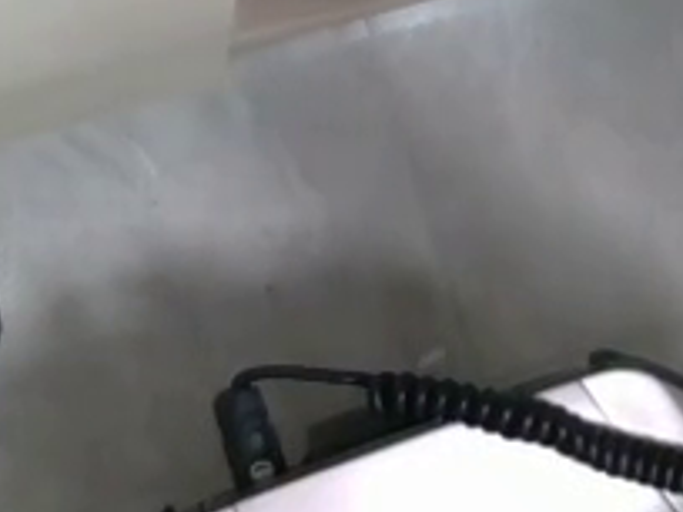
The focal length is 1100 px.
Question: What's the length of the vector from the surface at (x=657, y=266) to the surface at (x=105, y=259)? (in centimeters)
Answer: About 38.7 cm.

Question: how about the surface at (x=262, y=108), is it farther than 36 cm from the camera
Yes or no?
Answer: Yes.

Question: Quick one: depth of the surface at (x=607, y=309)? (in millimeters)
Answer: About 775 mm.

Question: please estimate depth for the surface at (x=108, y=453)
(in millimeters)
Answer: About 707 mm.

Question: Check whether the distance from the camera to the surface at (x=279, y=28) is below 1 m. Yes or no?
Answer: Yes.

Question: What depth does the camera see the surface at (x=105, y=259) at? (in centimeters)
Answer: About 72.4 cm.

